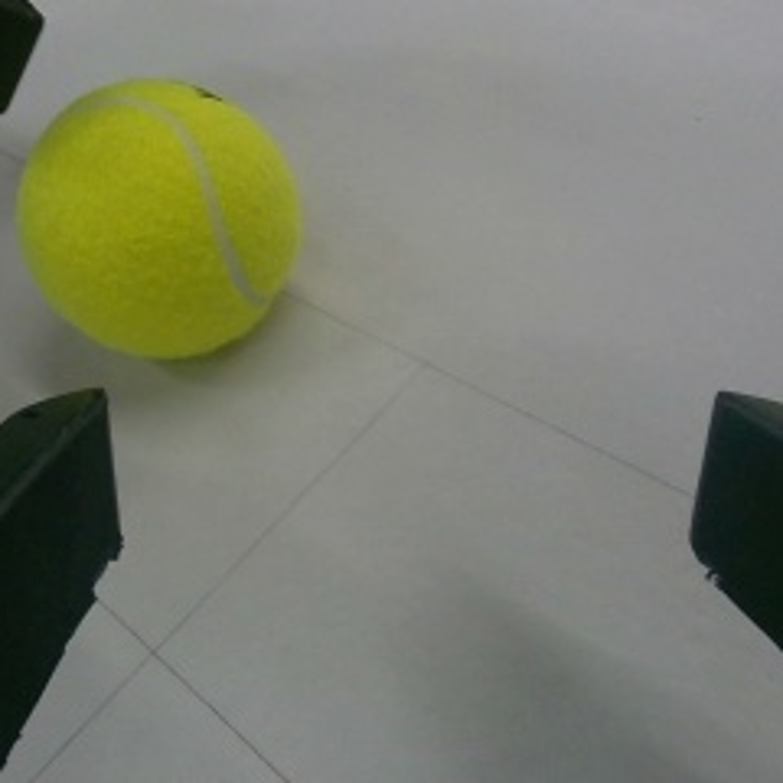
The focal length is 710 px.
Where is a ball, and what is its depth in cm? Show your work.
Position in the image: (158, 216)
Edges: (58, 117), (259, 318)
Size in pixels = √((259 − 58)² + (318 − 117)²) = 284 px
Real size ≈ 6.1 cm
Depth = focal length × real size / size in pixels = 710 × 6.1 / 284 = 15.2 cm
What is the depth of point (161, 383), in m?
0.185
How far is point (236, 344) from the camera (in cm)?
19.1
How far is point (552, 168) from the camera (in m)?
0.223
